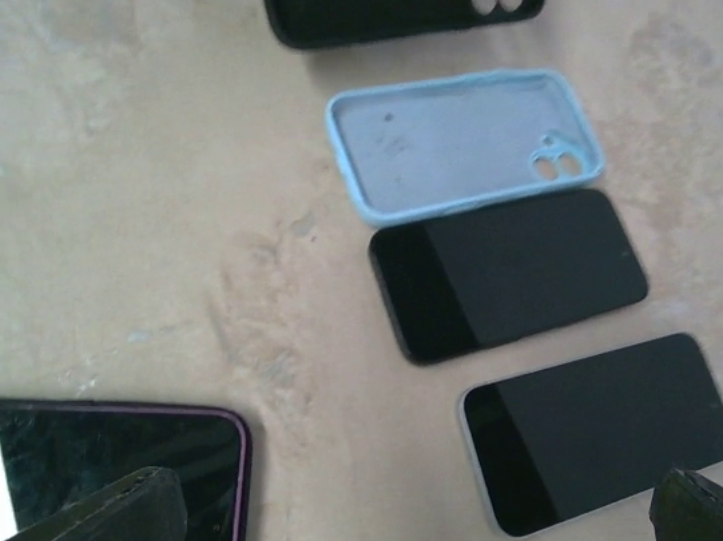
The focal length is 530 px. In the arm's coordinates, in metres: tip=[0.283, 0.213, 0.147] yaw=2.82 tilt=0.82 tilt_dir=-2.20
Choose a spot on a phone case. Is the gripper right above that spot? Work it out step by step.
Phone case: pixel (449, 146)
Going straight down, the gripper lands at: (320, 492)
Gap right in the picture ≈ 0.058 m
Gap up in the picture ≈ 0.180 m
Picture right, in the arm's axes = (cos(yaw), sin(yaw)) = (cos(2.82), sin(2.82)) = (-0.949, 0.316)
Picture up, in the arm's axes = (-sin(yaw), cos(yaw)) = (-0.316, -0.949)
Move = gap right · picture right + gap up · picture up = 0.058 · (-0.949, 0.316) + 0.180 · (-0.316, -0.949) = (-0.112, -0.152) m
New position = tip + move = (0.283, 0.213) + (-0.112, -0.152) = (0.171, 0.061) m
Distance to move = √((-0.112)² + (-0.152)²) = 0.189 m
Lined up (within 0.02 m)? 0.189 ≥ 0.02, so no
